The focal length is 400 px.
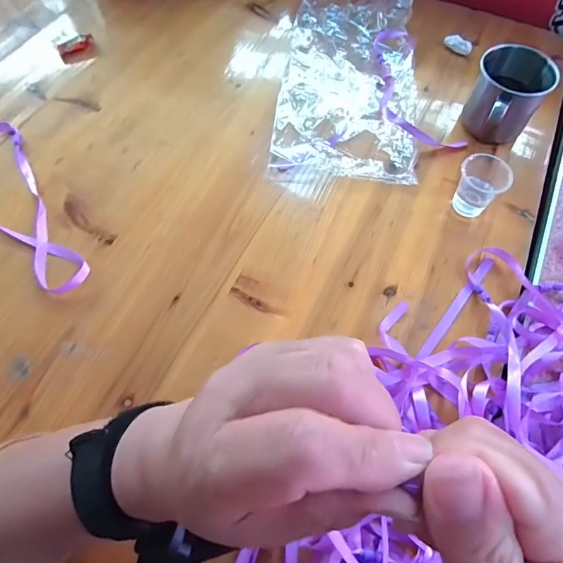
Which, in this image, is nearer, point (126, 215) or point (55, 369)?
point (55, 369)

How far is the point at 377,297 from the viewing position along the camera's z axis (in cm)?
39.3

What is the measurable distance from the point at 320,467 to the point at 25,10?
0.768 m

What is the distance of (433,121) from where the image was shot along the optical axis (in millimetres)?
494

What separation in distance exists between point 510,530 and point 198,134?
1.588ft

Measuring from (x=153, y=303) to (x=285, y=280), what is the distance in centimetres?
12.9

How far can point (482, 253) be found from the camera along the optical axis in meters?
0.408

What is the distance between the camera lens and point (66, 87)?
21.08 inches

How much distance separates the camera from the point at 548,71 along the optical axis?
42.5 cm

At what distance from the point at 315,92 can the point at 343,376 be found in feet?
1.539

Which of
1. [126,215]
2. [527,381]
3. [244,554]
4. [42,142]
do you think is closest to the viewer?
[244,554]

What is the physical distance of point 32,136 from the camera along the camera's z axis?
19.58 inches

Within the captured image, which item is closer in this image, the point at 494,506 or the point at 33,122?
the point at 494,506

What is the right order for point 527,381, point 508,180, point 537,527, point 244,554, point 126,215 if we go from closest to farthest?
point 537,527, point 244,554, point 527,381, point 508,180, point 126,215

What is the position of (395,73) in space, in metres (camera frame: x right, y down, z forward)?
(0.156, -0.280, 0.529)

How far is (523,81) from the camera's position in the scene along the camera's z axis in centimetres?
44.3

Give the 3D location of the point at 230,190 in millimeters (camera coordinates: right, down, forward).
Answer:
(-55, -102, 453)

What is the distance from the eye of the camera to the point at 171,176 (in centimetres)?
46.3

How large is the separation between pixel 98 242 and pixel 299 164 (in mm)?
231

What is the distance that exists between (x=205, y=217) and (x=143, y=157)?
0.117 m

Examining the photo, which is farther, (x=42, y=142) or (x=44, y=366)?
(x=42, y=142)

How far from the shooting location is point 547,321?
365mm

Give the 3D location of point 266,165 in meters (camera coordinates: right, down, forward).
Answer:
(-0.015, -0.133, 0.465)
